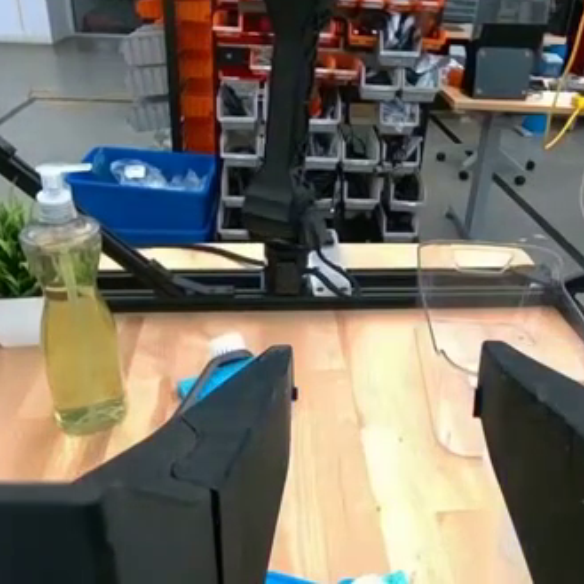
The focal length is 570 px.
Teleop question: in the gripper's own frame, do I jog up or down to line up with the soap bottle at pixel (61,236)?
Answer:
Down.
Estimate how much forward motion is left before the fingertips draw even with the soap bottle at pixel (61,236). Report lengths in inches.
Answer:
13.3 in.
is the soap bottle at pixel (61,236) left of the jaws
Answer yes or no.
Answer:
Yes.
